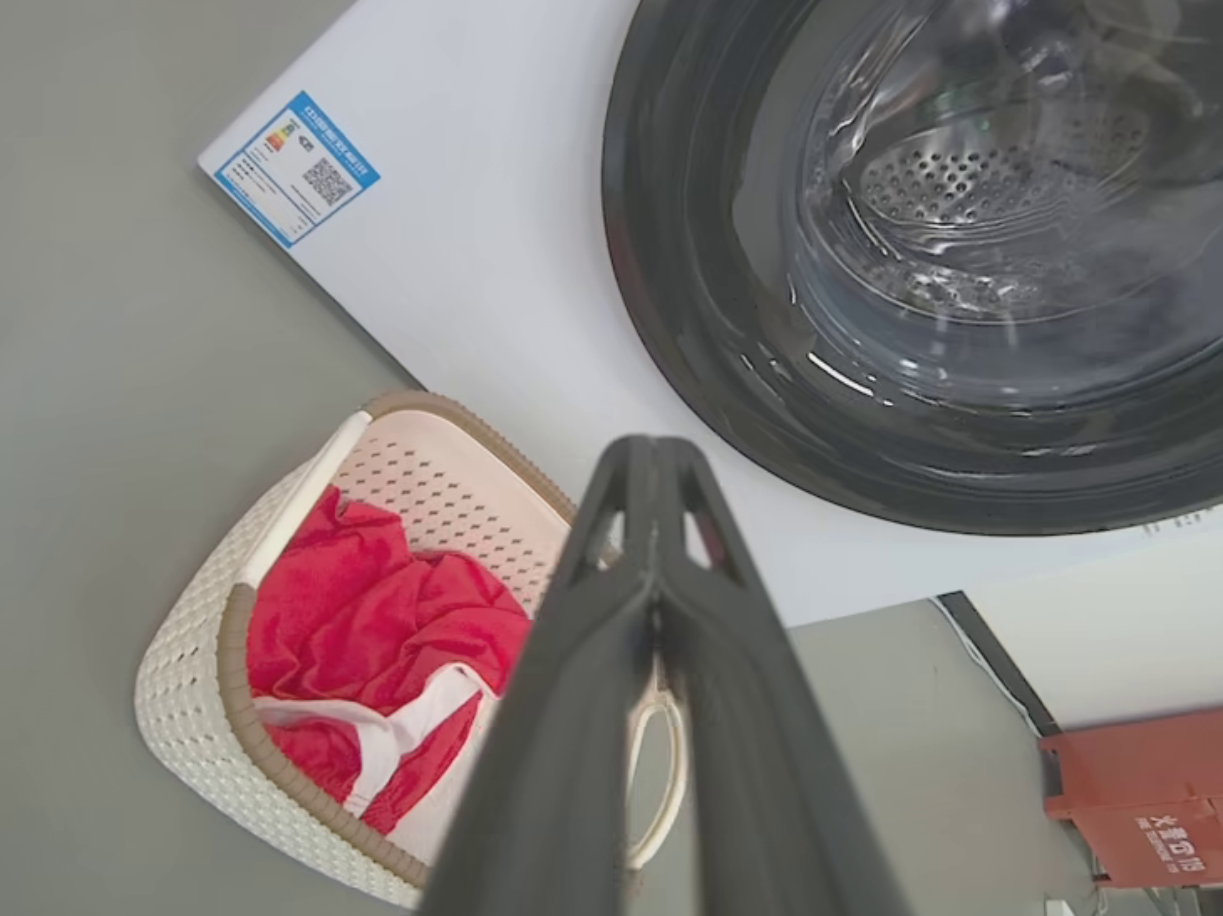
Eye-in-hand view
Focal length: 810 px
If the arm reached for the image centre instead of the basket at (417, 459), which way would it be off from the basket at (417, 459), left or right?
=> Right.
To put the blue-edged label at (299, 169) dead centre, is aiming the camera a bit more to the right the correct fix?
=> No.
